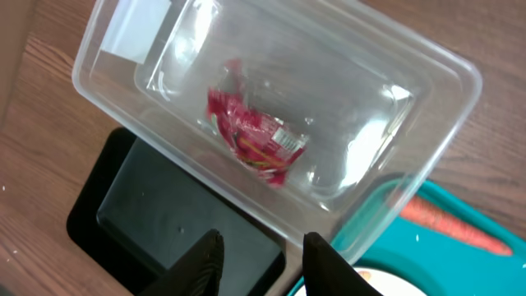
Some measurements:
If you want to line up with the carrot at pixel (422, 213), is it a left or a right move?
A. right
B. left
A. right
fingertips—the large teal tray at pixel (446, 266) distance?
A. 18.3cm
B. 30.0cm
B. 30.0cm
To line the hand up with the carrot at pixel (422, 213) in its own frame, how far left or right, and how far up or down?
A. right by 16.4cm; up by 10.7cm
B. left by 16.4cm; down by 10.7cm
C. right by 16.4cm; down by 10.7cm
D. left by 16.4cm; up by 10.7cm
C. right by 16.4cm; down by 10.7cm
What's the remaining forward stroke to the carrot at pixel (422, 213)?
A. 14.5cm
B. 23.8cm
A. 14.5cm
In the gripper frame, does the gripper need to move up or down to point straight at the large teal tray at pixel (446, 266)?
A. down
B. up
A. down
